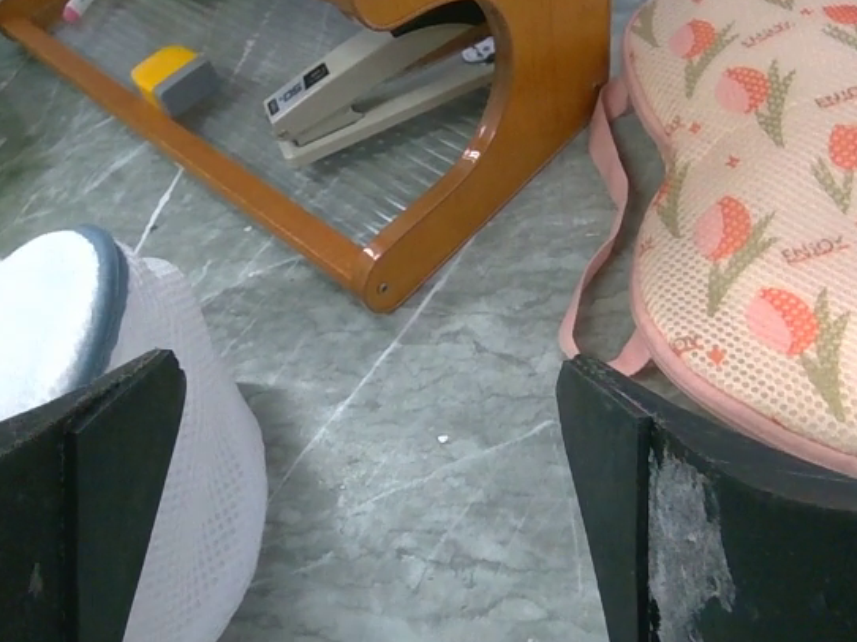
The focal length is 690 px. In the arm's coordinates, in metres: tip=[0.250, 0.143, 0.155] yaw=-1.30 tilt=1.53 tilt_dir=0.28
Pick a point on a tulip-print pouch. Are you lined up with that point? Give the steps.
Tulip-print pouch: at (845, 249)
Going straight down, the gripper lands at: (469, 567)
Offset right in the picture ≈ 0.153 m
Offset up in the picture ≈ 0.089 m
Picture right, in the arm's axes = (cos(yaw), sin(yaw)) = (cos(-1.30), sin(-1.30)) = (0.267, -0.964)
Picture up, in the arm's axes = (-sin(yaw), cos(yaw)) = (0.964, 0.267)
Move = offset right × picture right + offset up × picture up = 0.153 × (0.267, -0.964) + 0.089 × (0.964, 0.267) = (0.127, -0.124) m
Goal = tip + move = (0.250, 0.143) + (0.127, -0.124) = (0.377, 0.019) m
Length of the move = √(0.127² + (-0.124)²) = 0.177 m
Lined up (within 0.02 m)? 0.177 ≥ 0.02, so no
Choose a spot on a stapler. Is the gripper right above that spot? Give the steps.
Stapler: at (399, 71)
Going straight down, the gripper lands at: (469, 567)
Offset right in the picture ≈ -0.015 m
Offset up in the picture ≈ 0.244 m
Picture right, in the arm's axes = (cos(yaw), sin(yaw)) = (cos(-1.30), sin(-1.30)) = (0.267, -0.964)
Picture up, in the arm's axes = (-sin(yaw), cos(yaw)) = (0.964, 0.267)
Move = offset right × picture right + offset up × picture up = -0.015 × (0.267, -0.964) + 0.244 × (0.964, 0.267) = (0.231, 0.080) m
Goal = tip + move = (0.250, 0.143) + (0.231, 0.080) = (0.481, 0.223) m
Length of the move = √(0.231² + 0.080²) = 0.244 m
Lined up (within 0.02 m)? 0.244 ≥ 0.02, so no
